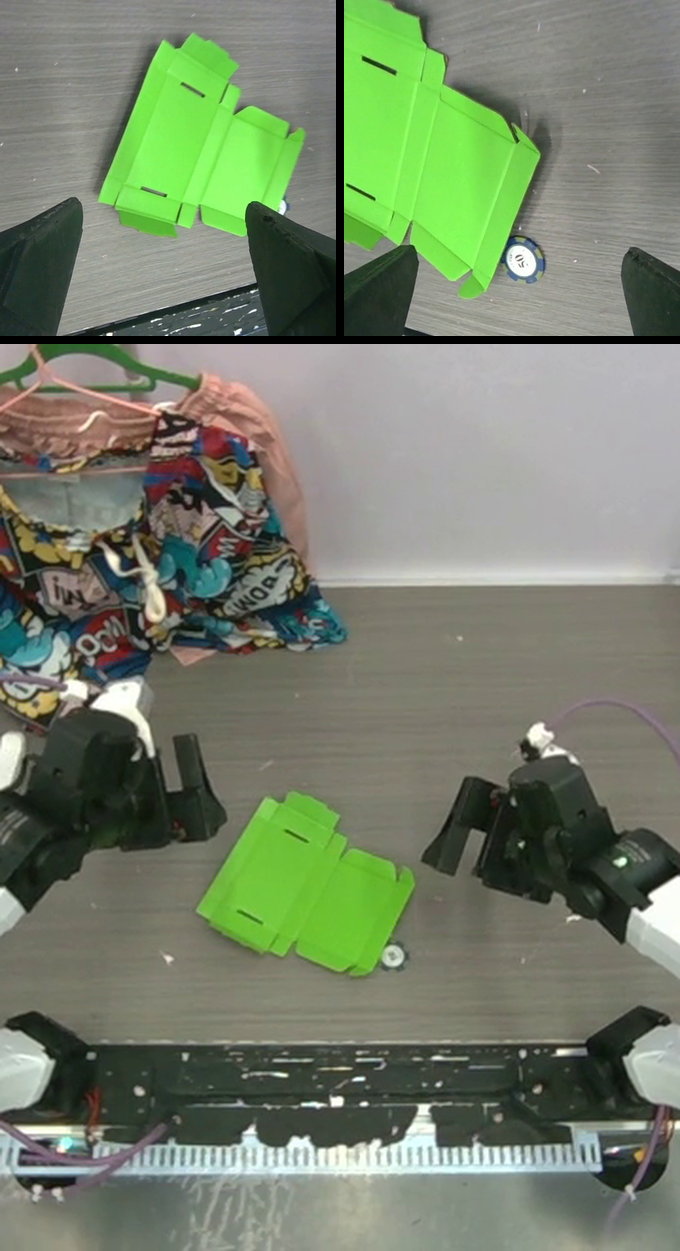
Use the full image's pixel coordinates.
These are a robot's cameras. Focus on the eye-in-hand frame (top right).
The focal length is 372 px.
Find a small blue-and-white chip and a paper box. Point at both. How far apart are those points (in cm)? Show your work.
Small blue-and-white chip: at (522, 260), depth ≈ 29.3 cm
Paper box: at (414, 154), depth ≈ 31.8 cm
Offset in the image plane ≈ 12.8 cm
Depth offset = 31.8 - 29.3 = 2.5 cm
Distance = sqrt(offset in the image plane^2 + depth offset^2) = sqrt(12.8^2 + 2.5^2) = 13.0 cm
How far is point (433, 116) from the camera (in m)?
0.297
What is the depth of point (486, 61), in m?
0.264
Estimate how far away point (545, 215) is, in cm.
27.5
